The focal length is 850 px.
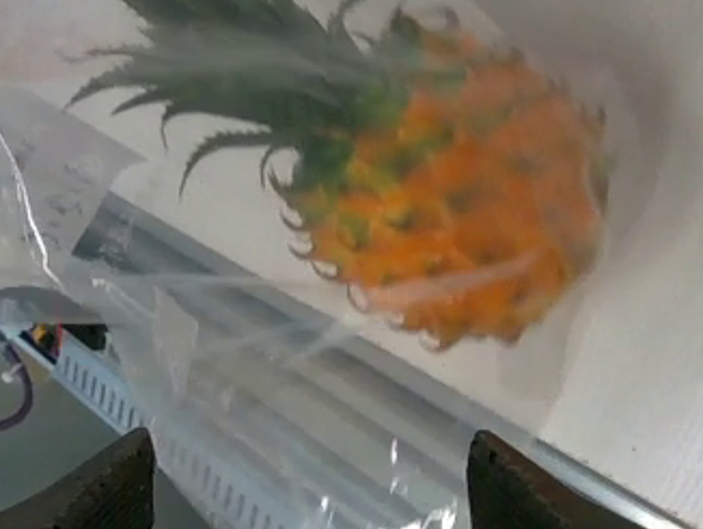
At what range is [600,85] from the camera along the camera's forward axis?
0.35 metres

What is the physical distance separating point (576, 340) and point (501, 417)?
0.06m

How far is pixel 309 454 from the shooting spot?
489 mm

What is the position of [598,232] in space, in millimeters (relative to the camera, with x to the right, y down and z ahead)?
(98, -14, 356)

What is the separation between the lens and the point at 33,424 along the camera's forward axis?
65.4 cm

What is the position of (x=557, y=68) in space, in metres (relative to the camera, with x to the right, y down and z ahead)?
(0.081, -0.079, 0.358)

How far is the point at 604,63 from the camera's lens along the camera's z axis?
34.7cm

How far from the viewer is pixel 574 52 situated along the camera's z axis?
1.159 ft

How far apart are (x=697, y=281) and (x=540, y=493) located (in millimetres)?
249

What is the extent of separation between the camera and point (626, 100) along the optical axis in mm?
343

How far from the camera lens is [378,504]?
0.46 metres

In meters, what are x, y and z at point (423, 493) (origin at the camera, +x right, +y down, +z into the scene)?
(0.035, 0.116, 0.439)

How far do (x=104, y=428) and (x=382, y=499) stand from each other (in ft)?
0.77

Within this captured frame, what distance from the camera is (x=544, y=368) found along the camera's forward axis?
1.243 ft

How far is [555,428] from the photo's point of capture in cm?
38.0

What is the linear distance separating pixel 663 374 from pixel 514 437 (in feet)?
0.25

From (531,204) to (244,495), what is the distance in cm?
25.8

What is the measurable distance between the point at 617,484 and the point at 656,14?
18.7 cm
